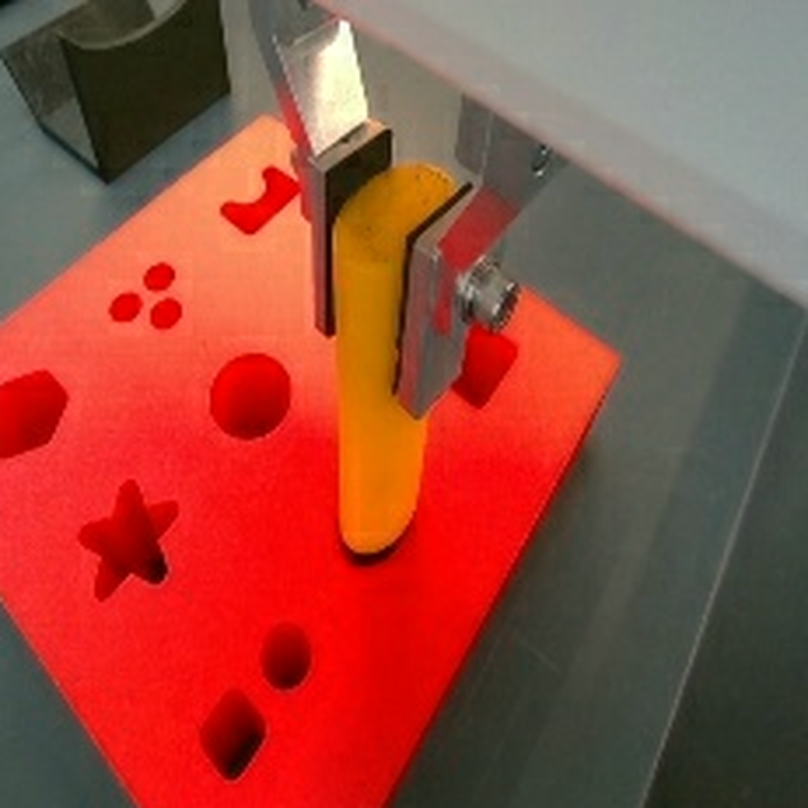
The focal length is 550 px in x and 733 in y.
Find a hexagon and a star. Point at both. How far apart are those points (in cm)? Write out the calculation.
Hexagon: pixel (26, 417), depth ≈ 24.8 cm
Star: pixel (131, 536), depth ≈ 22.1 cm
Gap across the image ≈ 7.0 cm
Depth gap = 24.8 - 22.1 = 2.7 cm
Distance = sqrt(gap across the image^2 + depth gap^2) = sqrt(7.0^2 + 2.7^2) = 7.5 cm
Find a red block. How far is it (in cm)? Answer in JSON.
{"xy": [438, 704], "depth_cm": 18.7}
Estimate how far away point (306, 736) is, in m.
0.176
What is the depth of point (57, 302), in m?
0.258
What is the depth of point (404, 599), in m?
0.196
